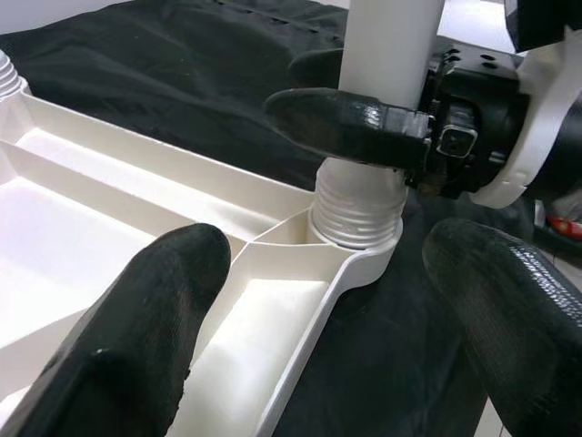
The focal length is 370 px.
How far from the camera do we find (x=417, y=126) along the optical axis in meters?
0.139

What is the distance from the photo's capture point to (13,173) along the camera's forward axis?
0.867ft

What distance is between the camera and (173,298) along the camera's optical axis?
6.9 centimetres

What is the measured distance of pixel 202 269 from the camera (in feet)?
0.281

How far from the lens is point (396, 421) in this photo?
166 mm

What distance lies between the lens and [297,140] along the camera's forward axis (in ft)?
0.520

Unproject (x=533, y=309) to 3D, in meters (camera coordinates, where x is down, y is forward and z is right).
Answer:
(0.015, 0.063, 0.040)

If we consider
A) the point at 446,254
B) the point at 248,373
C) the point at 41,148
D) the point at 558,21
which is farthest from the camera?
the point at 41,148

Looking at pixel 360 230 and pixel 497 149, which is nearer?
pixel 497 149

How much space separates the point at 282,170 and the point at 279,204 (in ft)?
0.163

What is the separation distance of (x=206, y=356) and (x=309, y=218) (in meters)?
0.092

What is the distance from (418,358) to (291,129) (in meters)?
0.129

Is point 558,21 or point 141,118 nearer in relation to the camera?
point 558,21

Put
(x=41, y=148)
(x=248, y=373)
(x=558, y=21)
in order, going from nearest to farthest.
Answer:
(x=558, y=21)
(x=248, y=373)
(x=41, y=148)

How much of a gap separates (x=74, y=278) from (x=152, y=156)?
0.100m

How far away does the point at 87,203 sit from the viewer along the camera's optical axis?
0.249 meters

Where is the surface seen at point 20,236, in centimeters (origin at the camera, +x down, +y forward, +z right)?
(1.1, 22.9, -17.1)

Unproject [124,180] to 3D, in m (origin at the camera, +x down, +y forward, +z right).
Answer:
(-0.027, 0.267, -0.124)

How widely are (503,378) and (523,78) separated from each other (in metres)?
0.122

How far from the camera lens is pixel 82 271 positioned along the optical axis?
0.694ft

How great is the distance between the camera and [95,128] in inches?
10.90

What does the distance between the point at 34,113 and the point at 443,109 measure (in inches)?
12.20

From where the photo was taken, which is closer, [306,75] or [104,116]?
[306,75]
